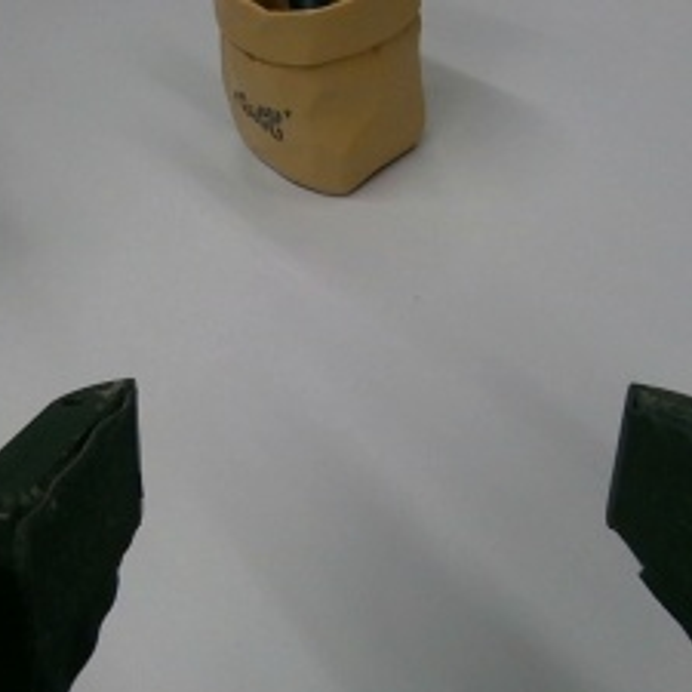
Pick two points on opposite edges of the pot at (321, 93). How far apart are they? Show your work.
Physical size ≈ 7.7 cm
Edge pixels: (229, 98), (422, 98)
Size in pixels = 422 − 229 = 193 px
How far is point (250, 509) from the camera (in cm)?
20.3
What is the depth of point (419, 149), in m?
0.278
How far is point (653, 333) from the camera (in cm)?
20.7
